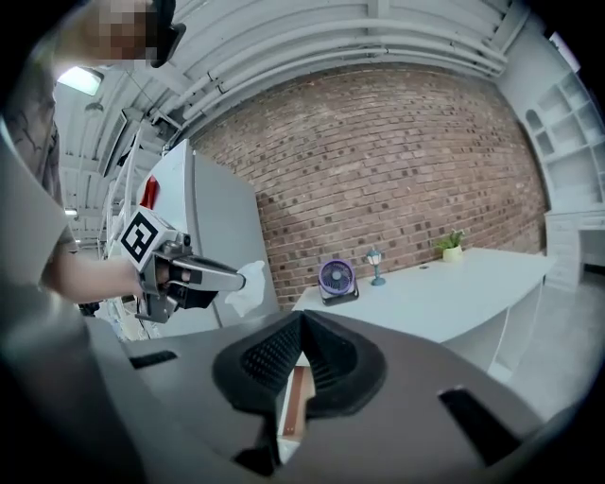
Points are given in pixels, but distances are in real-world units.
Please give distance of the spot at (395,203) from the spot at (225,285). 37.1 in
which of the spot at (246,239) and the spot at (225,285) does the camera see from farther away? the spot at (246,239)
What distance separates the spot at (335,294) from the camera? 22.1 in
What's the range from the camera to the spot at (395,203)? 30.3 in
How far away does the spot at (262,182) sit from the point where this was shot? 38.1 in
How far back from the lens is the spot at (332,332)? 2.9 in
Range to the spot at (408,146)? 28.3 in
